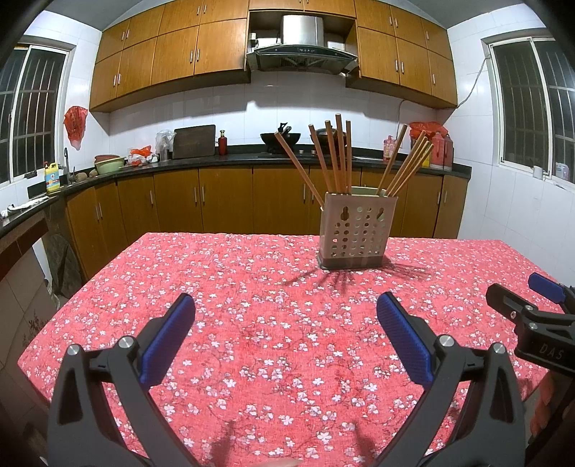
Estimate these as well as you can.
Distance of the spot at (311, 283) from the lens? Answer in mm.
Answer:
363 mm
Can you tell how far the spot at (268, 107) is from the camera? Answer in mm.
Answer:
1762 mm
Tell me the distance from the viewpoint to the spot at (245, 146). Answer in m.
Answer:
1.866 m
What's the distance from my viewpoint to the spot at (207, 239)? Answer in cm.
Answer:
51.3 cm
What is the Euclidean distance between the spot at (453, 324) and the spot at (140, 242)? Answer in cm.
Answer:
68.9 cm
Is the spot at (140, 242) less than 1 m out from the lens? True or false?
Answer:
true
